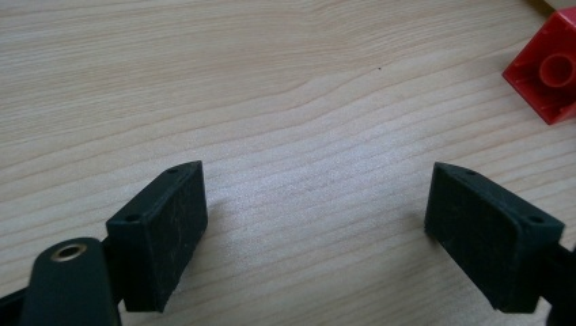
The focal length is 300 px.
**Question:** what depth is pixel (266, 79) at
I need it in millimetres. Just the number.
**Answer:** 135

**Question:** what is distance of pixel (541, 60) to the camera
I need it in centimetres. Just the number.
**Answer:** 12.3

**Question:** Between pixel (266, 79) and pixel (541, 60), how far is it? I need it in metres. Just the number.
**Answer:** 0.117

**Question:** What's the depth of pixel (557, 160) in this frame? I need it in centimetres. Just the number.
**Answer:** 11.5

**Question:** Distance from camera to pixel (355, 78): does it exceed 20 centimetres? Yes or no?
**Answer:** No.

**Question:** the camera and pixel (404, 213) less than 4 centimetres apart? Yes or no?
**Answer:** No.

